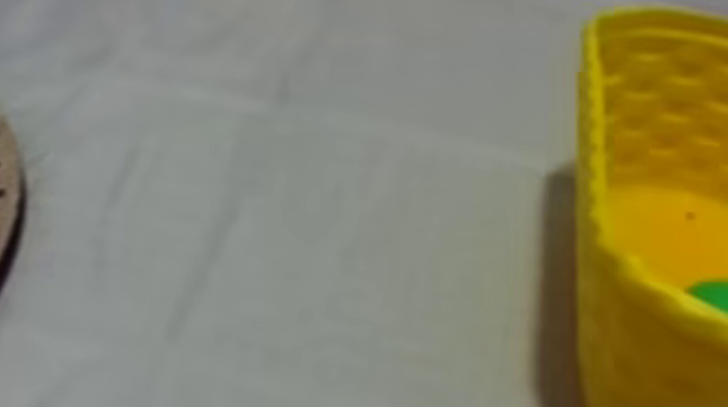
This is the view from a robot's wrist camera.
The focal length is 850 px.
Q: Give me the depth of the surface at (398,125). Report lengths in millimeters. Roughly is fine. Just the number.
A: 456
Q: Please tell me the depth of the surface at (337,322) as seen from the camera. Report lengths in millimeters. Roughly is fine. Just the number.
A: 347
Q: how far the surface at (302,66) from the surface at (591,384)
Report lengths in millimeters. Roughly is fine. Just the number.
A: 265
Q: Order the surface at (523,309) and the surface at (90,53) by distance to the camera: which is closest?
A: surface at (523,309)
